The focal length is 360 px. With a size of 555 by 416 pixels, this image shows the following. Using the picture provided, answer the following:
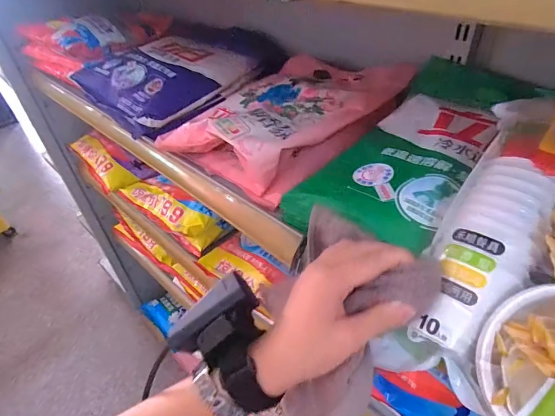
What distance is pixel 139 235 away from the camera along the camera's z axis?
115.6 cm

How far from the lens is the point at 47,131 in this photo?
105.9 cm

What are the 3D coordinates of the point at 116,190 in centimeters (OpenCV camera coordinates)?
(-40.0, -4.4, 89.3)

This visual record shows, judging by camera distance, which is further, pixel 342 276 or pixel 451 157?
pixel 451 157

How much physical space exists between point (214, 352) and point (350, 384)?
98 millimetres

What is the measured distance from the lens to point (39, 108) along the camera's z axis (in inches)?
40.15

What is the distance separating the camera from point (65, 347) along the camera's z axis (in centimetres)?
154.5

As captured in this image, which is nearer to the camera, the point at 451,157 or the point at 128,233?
the point at 451,157

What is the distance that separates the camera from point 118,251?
55.47 inches

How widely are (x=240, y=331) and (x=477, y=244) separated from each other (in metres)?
0.180

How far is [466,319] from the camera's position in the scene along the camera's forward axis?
249 mm

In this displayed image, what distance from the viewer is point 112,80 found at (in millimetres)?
641

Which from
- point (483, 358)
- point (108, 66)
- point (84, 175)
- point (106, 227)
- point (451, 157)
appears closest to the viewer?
point (483, 358)

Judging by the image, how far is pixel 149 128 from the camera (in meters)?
0.609

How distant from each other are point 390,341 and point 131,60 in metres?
0.649

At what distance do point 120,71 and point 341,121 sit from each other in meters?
0.432

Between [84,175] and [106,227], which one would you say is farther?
[106,227]

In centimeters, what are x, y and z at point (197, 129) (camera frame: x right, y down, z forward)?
(-10.9, -10.7, 48.9)

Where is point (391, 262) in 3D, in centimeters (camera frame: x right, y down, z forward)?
(8.2, 3.9, 25.8)

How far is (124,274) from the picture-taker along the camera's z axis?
58.20 inches

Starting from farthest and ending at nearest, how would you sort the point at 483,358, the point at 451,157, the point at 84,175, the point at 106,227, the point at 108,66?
the point at 106,227 > the point at 84,175 > the point at 108,66 > the point at 451,157 > the point at 483,358

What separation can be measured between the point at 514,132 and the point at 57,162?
4.019 feet

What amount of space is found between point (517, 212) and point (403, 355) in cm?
13.3
